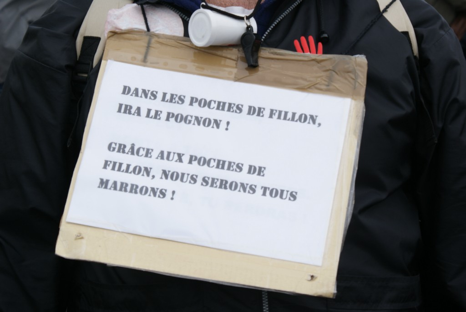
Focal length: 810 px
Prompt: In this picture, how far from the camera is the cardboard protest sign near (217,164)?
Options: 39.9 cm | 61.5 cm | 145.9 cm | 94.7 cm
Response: 94.7 cm

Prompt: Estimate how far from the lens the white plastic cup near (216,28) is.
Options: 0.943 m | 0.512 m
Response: 0.943 m

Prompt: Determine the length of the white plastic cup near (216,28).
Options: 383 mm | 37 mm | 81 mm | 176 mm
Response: 81 mm

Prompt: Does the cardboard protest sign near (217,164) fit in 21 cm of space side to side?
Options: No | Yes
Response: No

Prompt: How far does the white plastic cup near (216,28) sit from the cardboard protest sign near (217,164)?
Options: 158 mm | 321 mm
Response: 158 mm

